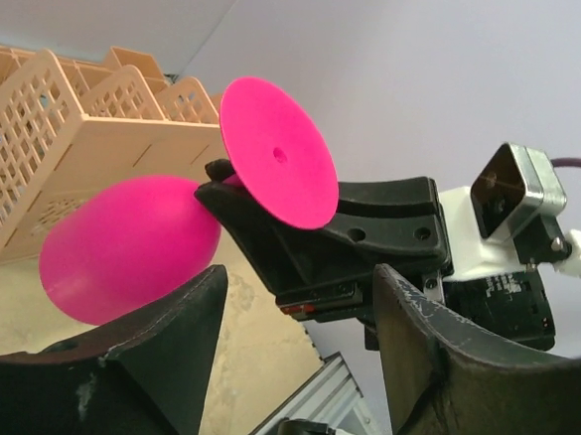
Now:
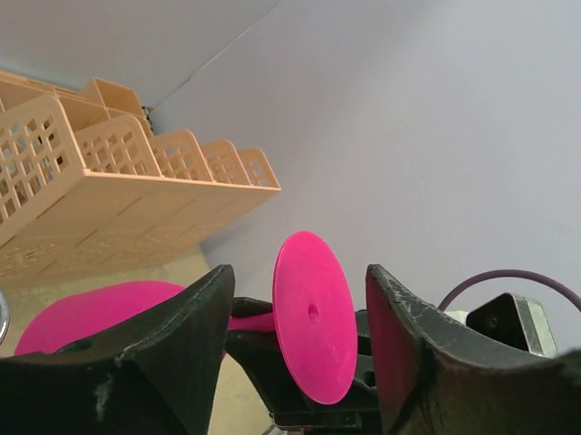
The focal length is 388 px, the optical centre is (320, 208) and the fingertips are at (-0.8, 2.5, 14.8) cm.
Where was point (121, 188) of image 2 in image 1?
[125, 133]
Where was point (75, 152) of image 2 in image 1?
[72, 99]
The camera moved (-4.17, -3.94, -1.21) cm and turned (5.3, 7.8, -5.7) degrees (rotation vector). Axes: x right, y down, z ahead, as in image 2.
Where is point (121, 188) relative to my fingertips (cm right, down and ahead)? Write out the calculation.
Match in image 1: (125, 133)
Lens distortion: small
Corrected for the turn = (125, 133) rotated by (-5.3, -7.8, 5.7) degrees = (65, 142)
Parallax in x = 65 − 121 = -56 px
Pixels from centre = 65 − 320 = -255 px
Depth = (focal length × move right − pixels from centre × move ahead) ÷ parallax = (388 × (-4.17) − (-255) × (-1.21)) ÷ (-56) = (-1617.96 − 308.55) ÷ (-56) = -1926.51 ÷ (-56) = 34.4 cm
Right of the camera ≈ -17.8 cm
Down from the camera ≈ -1.8 cm
From the fingertips = (right, down, depth) − fingertips = (-17.8, -1.8, 34.4) − (-0.8, 2.5, 14.8) = (-17.0, -4.3, 19.6) cm
Between the fingers? no
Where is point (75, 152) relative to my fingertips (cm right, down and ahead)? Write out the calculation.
Match in image 1: (72, 99)
Lens distortion: small
Corrected for the turn = (72, 99) rotated by (-5.3, -7.8, 5.7) degrees = (10, 99)
Parallax in x = 10 − 75 = -65 px
Pixels from centre = 10 − 320 = -310 px
Depth = (focal length × move right − pixels from centre × move ahead) ÷ parallax = (388 × (-4.17) − (-310) × (-1.21)) ÷ (-65) = (-1617.96 − 375.1) ÷ (-65) = -1993.06 ÷ (-65) = 30.7 cm
Right of the camera ≈ -19.6 cm
Down from the camera ≈ -4.5 cm
From the fingertips = (right, down, depth) − fingertips = (-19.6, -4.5, 30.7) − (-0.8, 2.5, 14.8) = (-18.8, -7.0, 15.9) cm
Between the fingers? no
